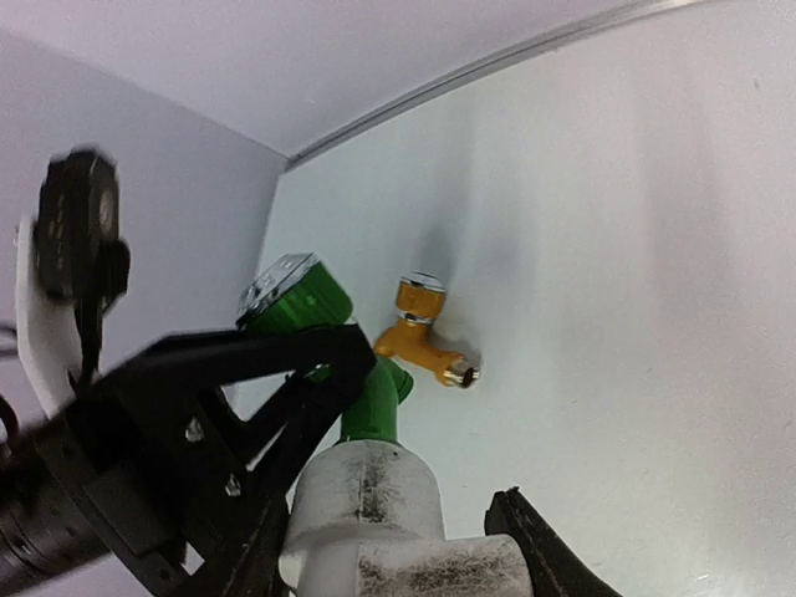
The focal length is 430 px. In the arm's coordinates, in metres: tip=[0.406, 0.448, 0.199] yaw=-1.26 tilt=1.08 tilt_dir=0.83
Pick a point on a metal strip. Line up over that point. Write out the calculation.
Metal strip: at (598, 24)
Going straight down, the gripper lands at: (398, 513)
Error right in the image: about 0.090 m
Error up in the image: about 0.372 m
Image right, in the arm's axes = (cos(yaw), sin(yaw)) = (cos(-1.26), sin(-1.26)) = (0.306, -0.952)
Image up, in the arm's axes = (-sin(yaw), cos(yaw)) = (0.952, 0.306)
Move = error right * image right + error up * image up = 0.090 * (0.306, -0.952) + 0.372 * (0.952, 0.306) = (0.382, 0.028) m
Goal = tip + move = (0.406, 0.448) + (0.382, 0.028) = (0.788, 0.476) m
Length of the move = sqrt(0.382^2 + 0.028^2) = 0.383 m
Lined up before the move (within 0.02 m)? 0.383 >= 0.02, so no
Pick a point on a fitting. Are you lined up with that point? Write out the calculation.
Fitting: at (421, 292)
Going straight down, the gripper lands at: (398, 513)
Error right in the image: about -0.121 m, after correcting for the viewing angle (in raw pixels, the point is right of the landing spot)
Error up in the image: about 0.148 m
Image right, in the arm's axes = (cos(yaw), sin(yaw)) = (cos(-1.26), sin(-1.26)) = (0.306, -0.952)
Image up, in the arm's axes = (-sin(yaw), cos(yaw)) = (0.952, 0.306)
Move = error right * image right + error up * image up = -0.121 * (0.306, -0.952) + 0.148 * (0.952, 0.306) = (0.104, 0.160) m
Goal = tip + move = (0.406, 0.448) + (0.104, 0.160) = (0.510, 0.608) m
Length of the move = sqrt(0.104^2 + 0.160^2) = 0.191 m
Lined up (within 0.02 m)? 0.191 >= 0.02, so no
